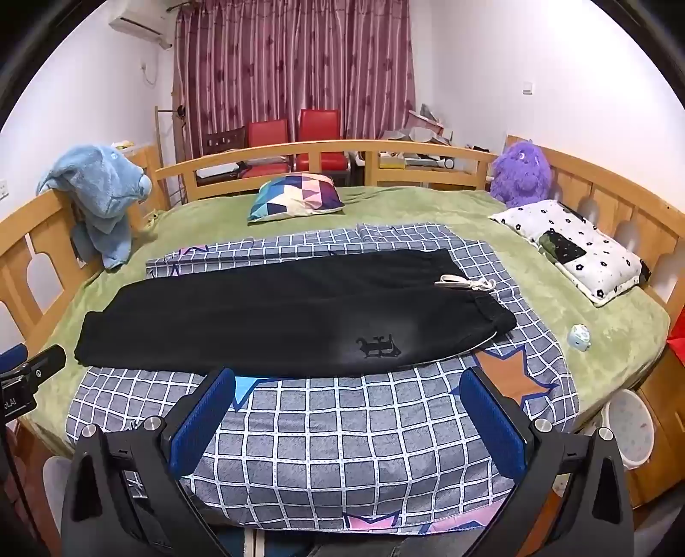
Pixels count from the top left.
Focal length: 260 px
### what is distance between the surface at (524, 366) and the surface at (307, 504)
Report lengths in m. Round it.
approx 0.42m

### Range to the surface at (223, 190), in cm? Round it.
Somewhere near 117cm.

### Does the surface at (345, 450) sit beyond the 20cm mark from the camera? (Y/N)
Y

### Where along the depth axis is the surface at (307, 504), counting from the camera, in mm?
Maybe 261mm.

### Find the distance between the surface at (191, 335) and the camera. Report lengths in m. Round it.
The depth is 0.44m.

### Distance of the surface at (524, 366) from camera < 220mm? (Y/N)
N

